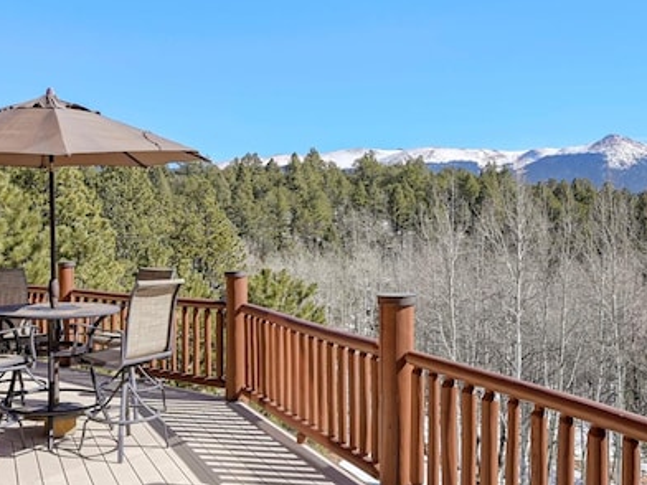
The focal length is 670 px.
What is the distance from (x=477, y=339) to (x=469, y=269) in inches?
123

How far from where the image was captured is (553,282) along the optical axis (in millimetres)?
23615

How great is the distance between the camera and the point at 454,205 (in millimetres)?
30938

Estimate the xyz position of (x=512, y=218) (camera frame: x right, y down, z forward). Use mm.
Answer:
(5780, -740, 21087)

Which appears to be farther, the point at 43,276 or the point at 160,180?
the point at 160,180

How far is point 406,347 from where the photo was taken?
10.5 ft

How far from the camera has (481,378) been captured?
2.71m

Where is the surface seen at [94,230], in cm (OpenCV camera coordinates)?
(-691, -38, 1971)

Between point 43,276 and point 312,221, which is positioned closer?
point 43,276

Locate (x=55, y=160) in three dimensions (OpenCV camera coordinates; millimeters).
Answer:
(-2061, -628, 4985)

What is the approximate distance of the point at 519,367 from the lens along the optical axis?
61.5 feet

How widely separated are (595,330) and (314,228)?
78.4ft

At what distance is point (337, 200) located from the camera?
47.3 metres

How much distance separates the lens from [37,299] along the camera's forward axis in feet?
24.7

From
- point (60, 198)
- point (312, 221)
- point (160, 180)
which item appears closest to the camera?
point (60, 198)

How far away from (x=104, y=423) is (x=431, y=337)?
68.5 ft

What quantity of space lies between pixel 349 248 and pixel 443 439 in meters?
39.1

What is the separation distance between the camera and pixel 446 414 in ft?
9.57

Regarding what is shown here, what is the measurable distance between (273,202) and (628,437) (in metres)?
41.1

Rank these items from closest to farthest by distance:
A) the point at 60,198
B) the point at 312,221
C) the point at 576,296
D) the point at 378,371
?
the point at 378,371, the point at 60,198, the point at 576,296, the point at 312,221

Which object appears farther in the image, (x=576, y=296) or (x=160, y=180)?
(x=160, y=180)

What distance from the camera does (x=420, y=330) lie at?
24923 mm

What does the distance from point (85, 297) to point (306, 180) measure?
130ft
